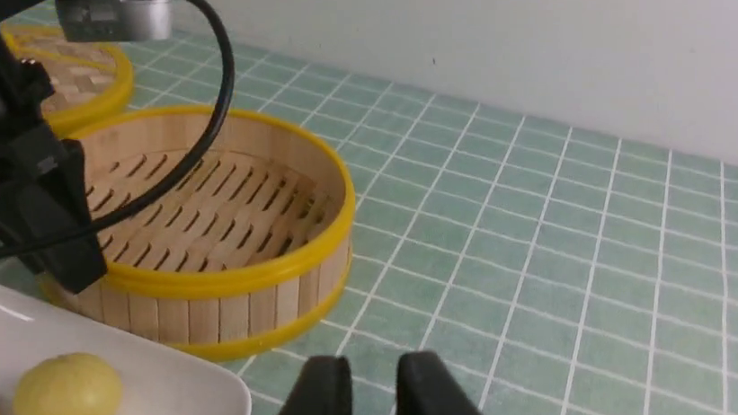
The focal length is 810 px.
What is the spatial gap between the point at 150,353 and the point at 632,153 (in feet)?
1.769

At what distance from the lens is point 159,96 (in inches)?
32.87

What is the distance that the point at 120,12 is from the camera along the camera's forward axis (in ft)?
1.297

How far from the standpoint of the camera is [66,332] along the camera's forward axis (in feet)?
1.673

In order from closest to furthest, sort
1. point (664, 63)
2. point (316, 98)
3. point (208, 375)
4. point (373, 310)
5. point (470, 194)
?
1. point (208, 375)
2. point (373, 310)
3. point (470, 194)
4. point (664, 63)
5. point (316, 98)

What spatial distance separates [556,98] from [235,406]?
1.739ft

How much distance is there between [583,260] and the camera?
663mm

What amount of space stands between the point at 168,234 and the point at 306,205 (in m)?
0.109

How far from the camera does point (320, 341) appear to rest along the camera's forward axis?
551 millimetres

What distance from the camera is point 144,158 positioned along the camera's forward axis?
65.6 centimetres

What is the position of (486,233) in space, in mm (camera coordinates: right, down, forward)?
(98, 21, 683)

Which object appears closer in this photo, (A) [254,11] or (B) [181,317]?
(B) [181,317]

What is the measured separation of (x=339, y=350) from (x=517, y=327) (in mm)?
132

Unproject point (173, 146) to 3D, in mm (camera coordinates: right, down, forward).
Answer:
(-162, -50, 669)

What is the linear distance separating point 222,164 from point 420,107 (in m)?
0.280

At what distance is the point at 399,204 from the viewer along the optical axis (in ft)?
2.312

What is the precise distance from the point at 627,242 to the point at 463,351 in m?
0.214

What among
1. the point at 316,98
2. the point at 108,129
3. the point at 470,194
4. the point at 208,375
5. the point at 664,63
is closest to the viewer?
the point at 208,375

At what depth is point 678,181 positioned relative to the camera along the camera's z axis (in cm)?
79.0

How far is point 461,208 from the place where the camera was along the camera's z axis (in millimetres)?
709

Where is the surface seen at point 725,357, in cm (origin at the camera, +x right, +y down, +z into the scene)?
(24.8, 10.5, 58.0)

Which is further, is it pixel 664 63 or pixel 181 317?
pixel 664 63

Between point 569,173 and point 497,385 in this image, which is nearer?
point 497,385
